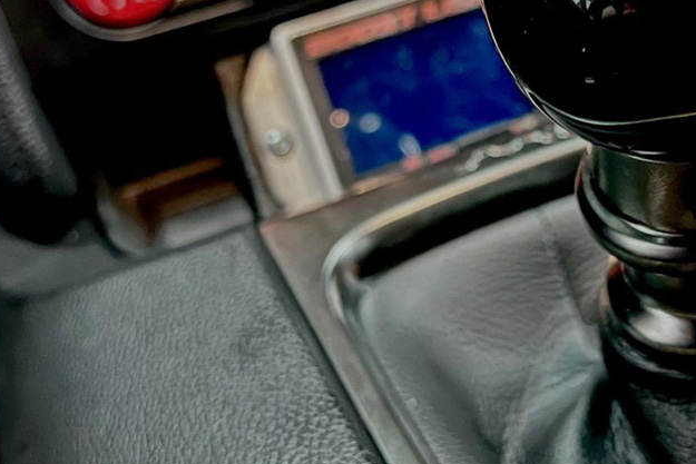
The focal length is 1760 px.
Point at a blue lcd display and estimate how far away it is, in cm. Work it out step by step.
Pixel: (419, 90)
Opposite edges: (331, 117), (505, 69)
Span in the image = √((505 − 331)² + (117 − 69)²) = 180 px
Actual span ≈ 3.6 cm
Depth = focal length × actual span ÷ span in the image = 1760 × 3.6 ÷ 180 = 35.2 cm
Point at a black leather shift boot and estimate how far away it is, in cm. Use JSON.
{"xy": [628, 417], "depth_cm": 28.1}
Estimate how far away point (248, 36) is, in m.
0.341
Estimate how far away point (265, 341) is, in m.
0.283
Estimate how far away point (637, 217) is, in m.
0.262
